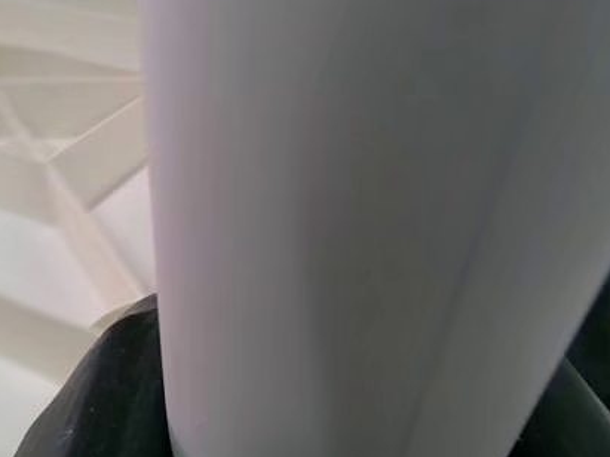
Measured in 3D, the distance from the spot at pixel (450, 153) to the spot at pixel (245, 420) is 3 cm.
The camera's distance to the spot at pixel (523, 46) comes out to 4 cm.
The range from the camera to the spot at pixel (579, 162) is 5 cm.
The spot at pixel (245, 420) has a depth from the camera of 5 cm.
Between the spot at pixel (542, 107) and the spot at pixel (131, 337), the one more in the foreground is the spot at pixel (542, 107).
